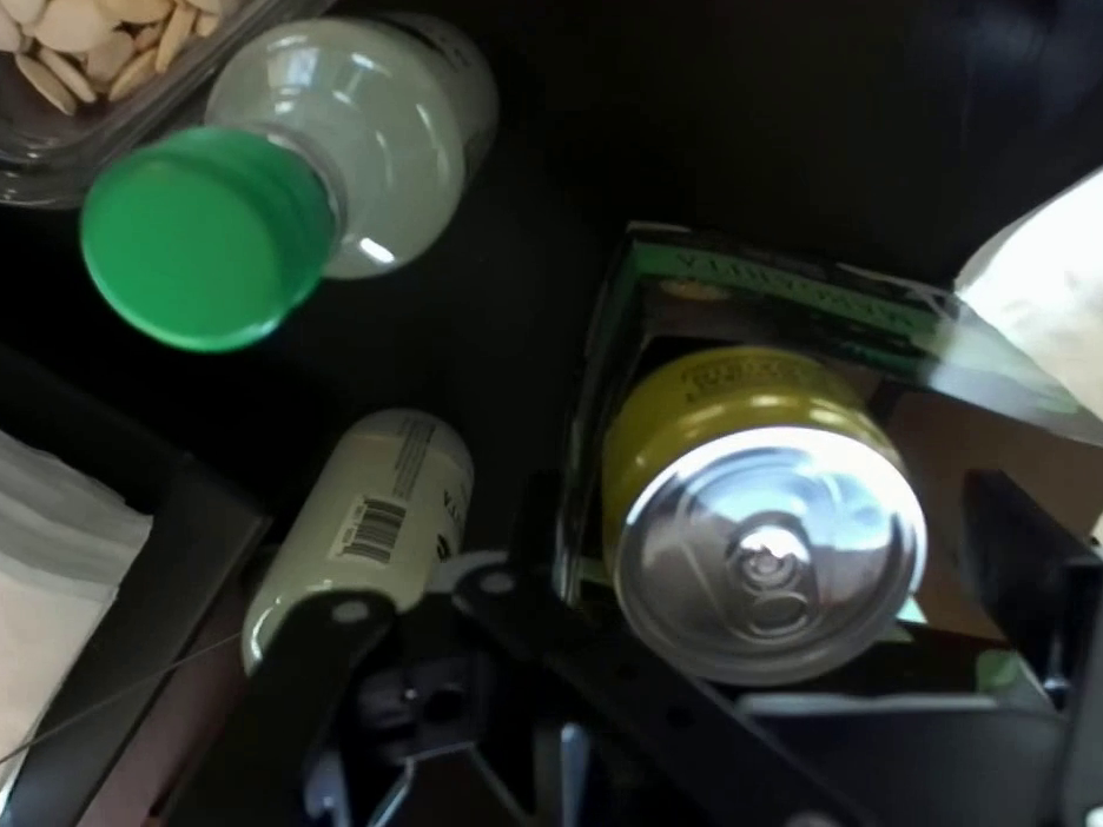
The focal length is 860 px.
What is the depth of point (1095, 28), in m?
0.250
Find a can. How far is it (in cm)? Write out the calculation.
Pixel: (761, 510)
Edge pixels: (697, 352), (812, 675)
Span in the image = √((812 - 697)² + (675 - 352)²) = 343 px
Real span ≈ 6.3 cm
Distance = focal length × real span / span in the image = 860 × 6.3 / 343 = 15.8 cm
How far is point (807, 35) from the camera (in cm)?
24.9
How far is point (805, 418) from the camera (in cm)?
14.4
